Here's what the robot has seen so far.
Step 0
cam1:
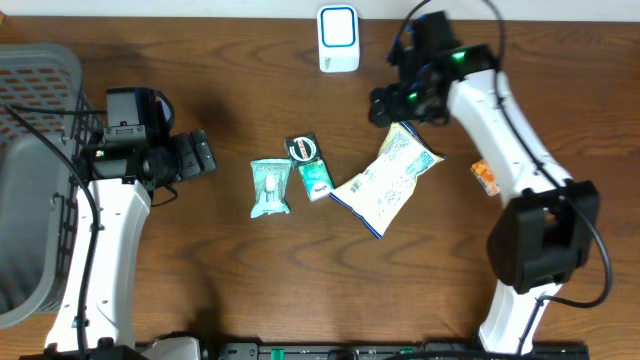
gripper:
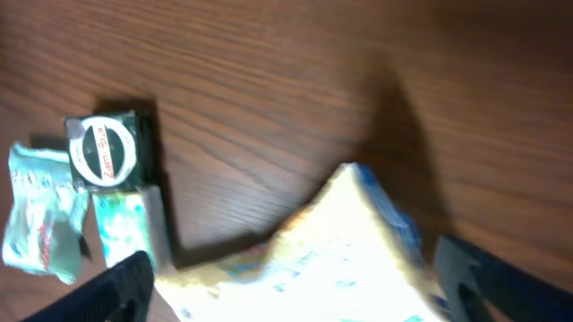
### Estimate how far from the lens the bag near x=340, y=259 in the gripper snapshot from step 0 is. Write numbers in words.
sixteen centimetres

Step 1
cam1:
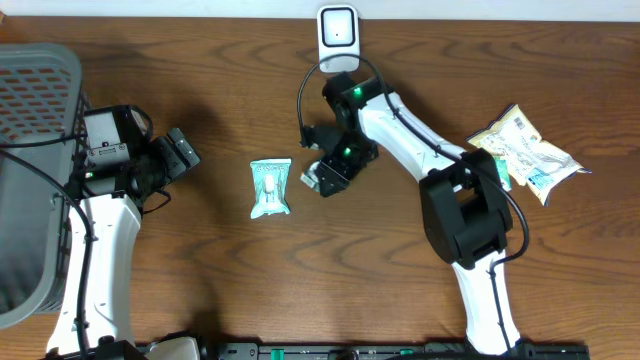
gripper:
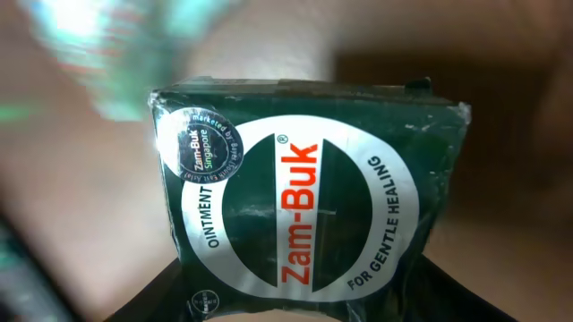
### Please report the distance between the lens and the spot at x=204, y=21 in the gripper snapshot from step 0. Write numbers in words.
twenty-two centimetres

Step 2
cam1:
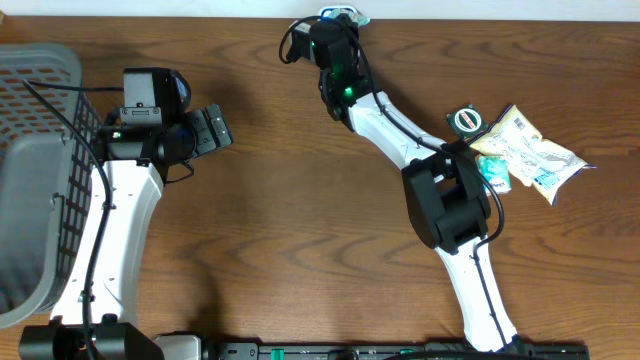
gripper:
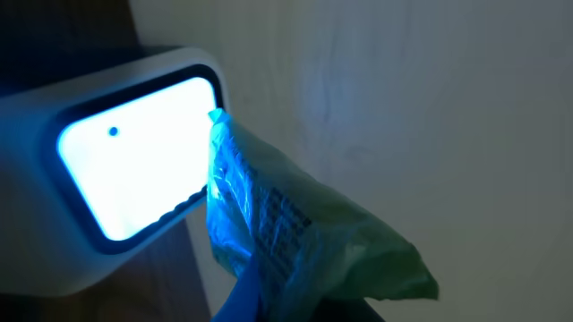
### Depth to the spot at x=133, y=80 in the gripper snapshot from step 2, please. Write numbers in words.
eleven centimetres

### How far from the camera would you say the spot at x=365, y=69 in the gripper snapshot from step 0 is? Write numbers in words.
twenty centimetres

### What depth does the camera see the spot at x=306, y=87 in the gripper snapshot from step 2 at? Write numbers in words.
eighteen centimetres

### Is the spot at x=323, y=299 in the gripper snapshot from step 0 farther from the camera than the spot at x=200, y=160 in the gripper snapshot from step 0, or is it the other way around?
the spot at x=200, y=160 in the gripper snapshot from step 0

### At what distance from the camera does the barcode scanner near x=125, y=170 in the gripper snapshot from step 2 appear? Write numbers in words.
twelve centimetres

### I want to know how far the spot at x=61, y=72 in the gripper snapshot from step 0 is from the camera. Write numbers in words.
twenty-six centimetres

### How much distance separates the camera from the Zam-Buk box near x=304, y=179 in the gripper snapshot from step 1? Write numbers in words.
six centimetres

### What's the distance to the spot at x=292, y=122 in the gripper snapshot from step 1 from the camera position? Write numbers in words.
six centimetres

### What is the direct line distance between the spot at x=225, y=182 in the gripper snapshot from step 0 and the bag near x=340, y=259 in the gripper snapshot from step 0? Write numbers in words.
twelve centimetres

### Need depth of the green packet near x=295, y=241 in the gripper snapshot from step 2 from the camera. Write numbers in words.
seven centimetres

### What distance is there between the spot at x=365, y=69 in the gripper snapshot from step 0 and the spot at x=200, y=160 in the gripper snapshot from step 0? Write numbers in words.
fifteen centimetres

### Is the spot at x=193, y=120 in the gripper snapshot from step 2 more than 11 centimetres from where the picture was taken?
yes

